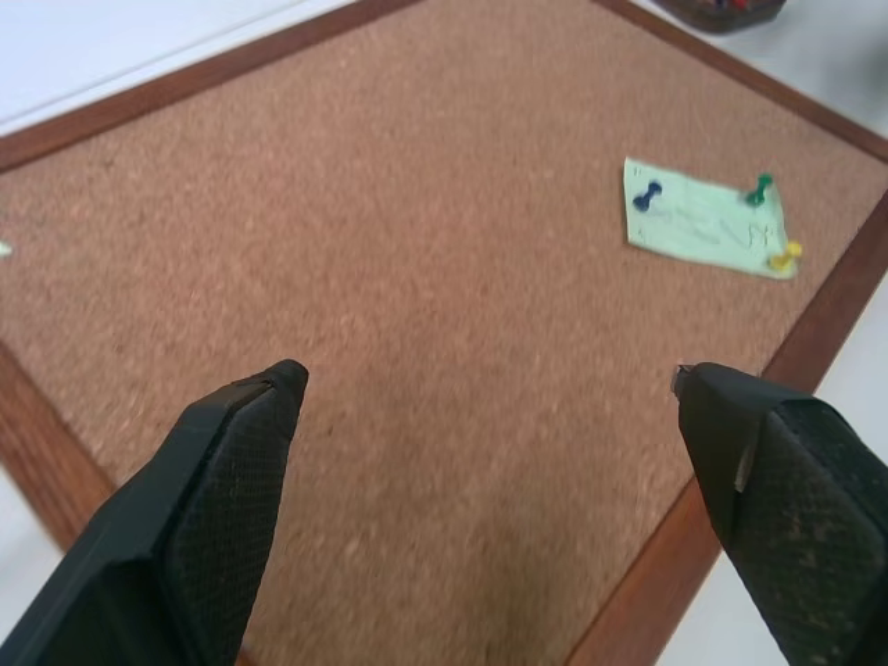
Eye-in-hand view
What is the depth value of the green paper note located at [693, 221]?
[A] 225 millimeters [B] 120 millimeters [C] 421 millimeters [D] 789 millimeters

[A]

